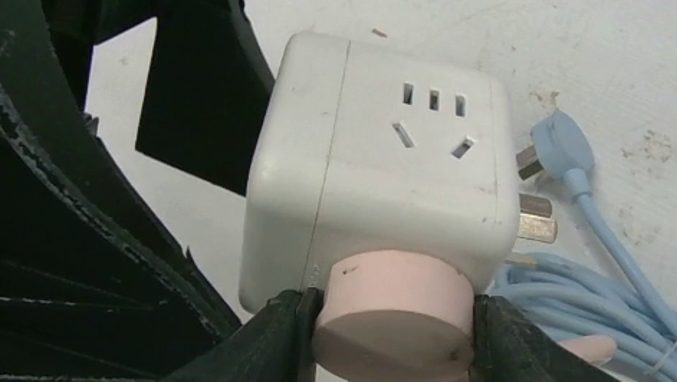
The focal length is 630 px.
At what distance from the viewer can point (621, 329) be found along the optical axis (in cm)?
27.3

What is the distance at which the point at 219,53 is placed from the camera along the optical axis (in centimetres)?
22.0

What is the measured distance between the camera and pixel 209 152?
23.7cm

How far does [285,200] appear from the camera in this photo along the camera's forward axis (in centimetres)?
12.7

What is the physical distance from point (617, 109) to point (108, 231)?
303 mm

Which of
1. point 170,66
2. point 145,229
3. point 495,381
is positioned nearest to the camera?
point 495,381

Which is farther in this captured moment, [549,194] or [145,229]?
[549,194]

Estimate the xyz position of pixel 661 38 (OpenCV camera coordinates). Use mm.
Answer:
(192, -91, 357)

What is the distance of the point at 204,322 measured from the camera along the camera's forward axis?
14.4 cm

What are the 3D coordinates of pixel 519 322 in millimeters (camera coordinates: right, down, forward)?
(34, 25, 114)

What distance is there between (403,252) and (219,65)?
121 millimetres

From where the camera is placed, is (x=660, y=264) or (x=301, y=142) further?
(x=660, y=264)

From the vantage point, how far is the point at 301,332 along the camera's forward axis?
12.9 centimetres

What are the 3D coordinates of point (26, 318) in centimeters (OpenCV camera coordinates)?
(-7.0, 2.9, 14.7)

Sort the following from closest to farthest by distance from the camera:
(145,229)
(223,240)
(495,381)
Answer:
1. (495,381)
2. (145,229)
3. (223,240)

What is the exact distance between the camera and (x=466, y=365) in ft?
0.426

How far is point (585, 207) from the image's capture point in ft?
0.999

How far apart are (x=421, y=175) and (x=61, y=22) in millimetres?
114

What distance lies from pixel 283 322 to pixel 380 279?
0.021 meters

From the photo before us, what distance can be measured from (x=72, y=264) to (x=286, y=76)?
0.062 meters

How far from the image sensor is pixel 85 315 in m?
0.146

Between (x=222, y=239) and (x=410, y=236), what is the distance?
27.6 centimetres
